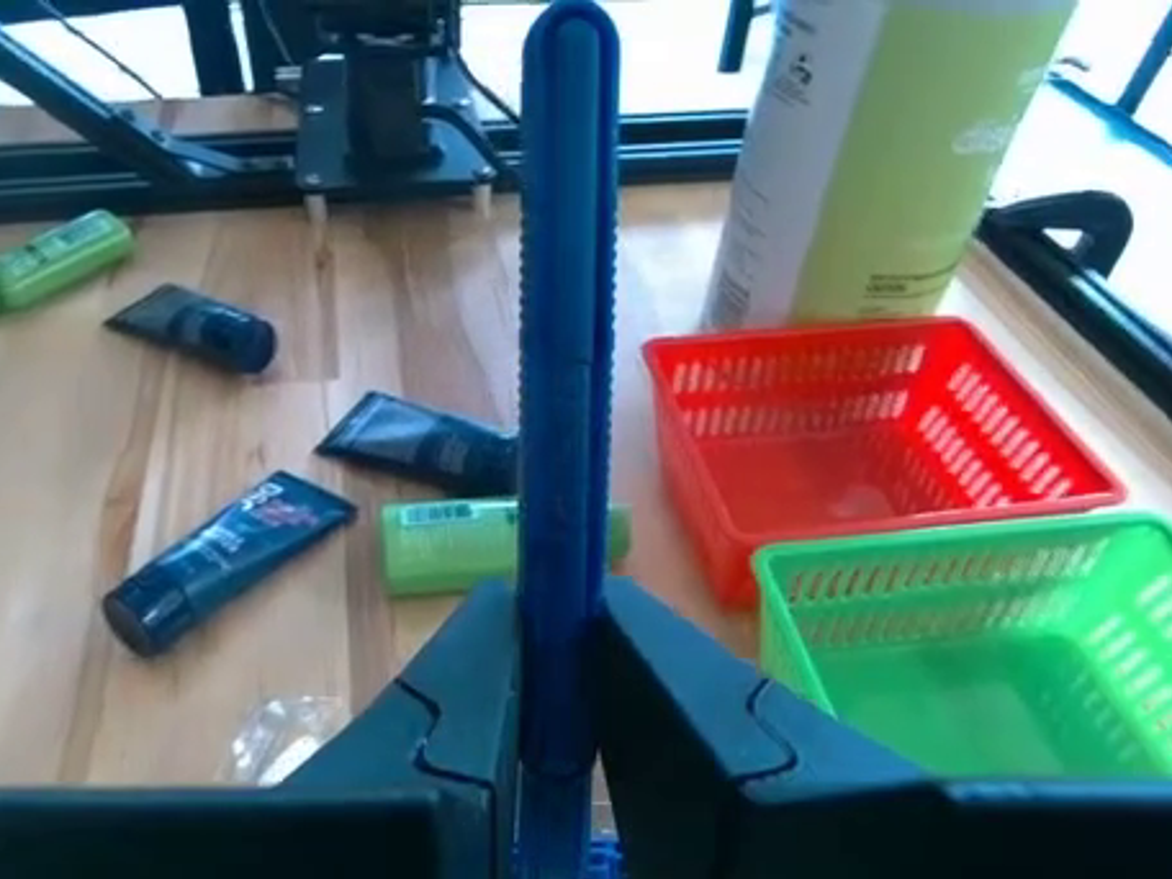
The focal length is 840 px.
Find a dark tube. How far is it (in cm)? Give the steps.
Pixel: (289, 512)
Opposite edges: (118, 633), (322, 490)
Size in the image = √((322 - 118)² + (633 - 490)²) = 249 px
True size ≈ 9.9 cm
Depth = focal length · true size / size in the image = 840 · 9.9 / 249 = 33.4 cm
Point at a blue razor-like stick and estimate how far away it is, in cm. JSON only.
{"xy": [566, 114], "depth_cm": 7.9}
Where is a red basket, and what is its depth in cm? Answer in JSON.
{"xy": [841, 427], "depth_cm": 38.9}
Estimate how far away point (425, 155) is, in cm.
53.0
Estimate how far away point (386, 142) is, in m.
0.52
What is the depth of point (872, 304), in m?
0.36
